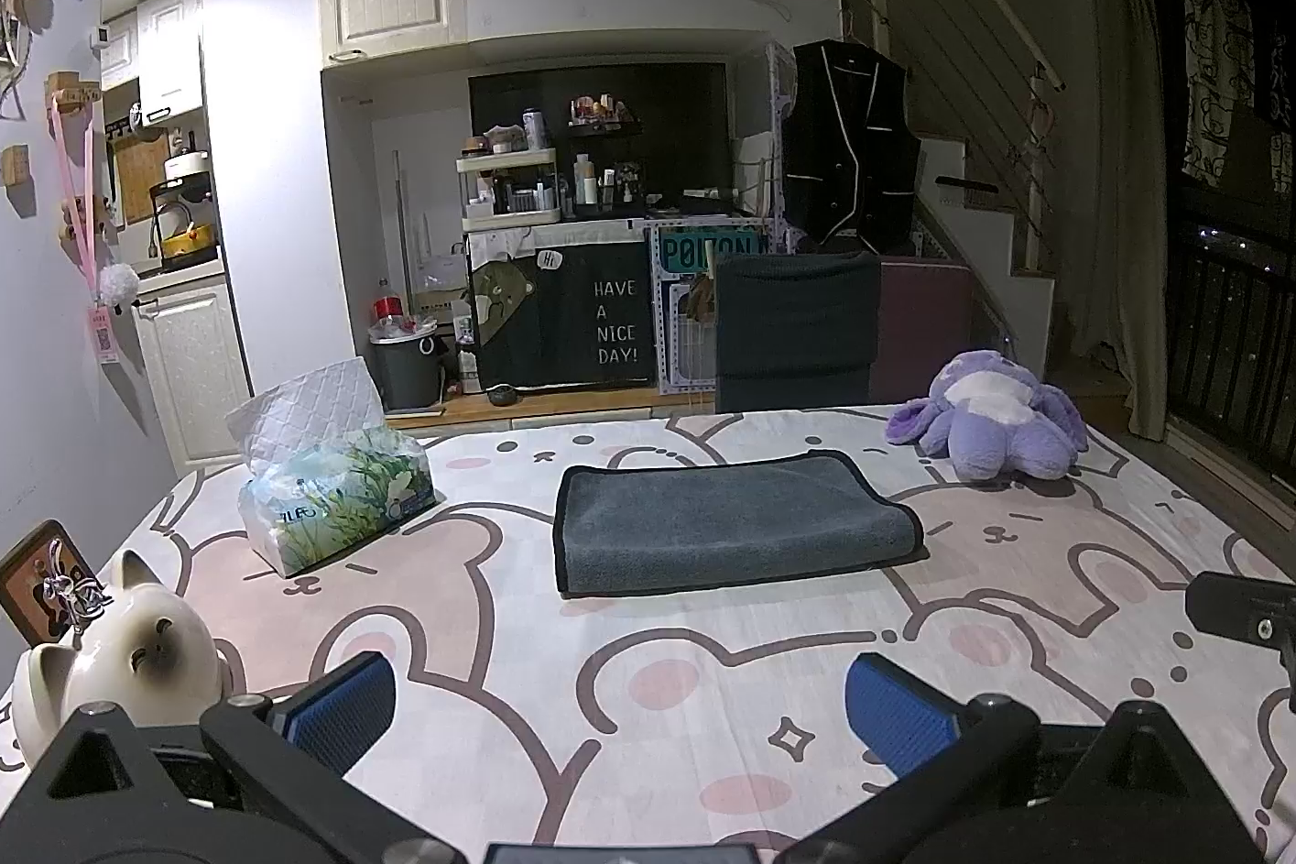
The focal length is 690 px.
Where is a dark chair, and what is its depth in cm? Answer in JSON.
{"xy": [797, 331], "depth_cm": 138.0}
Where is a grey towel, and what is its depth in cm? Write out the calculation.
Pixel: (737, 523)
Edge pixels: (552, 535), (913, 510)
Apparent span = √((913 − 552)² + (535 − 510)²) = 362 px
Real span ≈ 29.9 cm
Distance = focal length × real span ÷ apparent span = 690 × 29.9 ÷ 362 = 57.0 cm
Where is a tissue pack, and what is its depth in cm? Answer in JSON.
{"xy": [334, 491], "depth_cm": 55.8}
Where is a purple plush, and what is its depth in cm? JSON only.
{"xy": [994, 427], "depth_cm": 61.3}
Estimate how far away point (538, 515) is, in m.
0.626
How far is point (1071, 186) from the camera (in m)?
2.376
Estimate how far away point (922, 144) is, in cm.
189.9
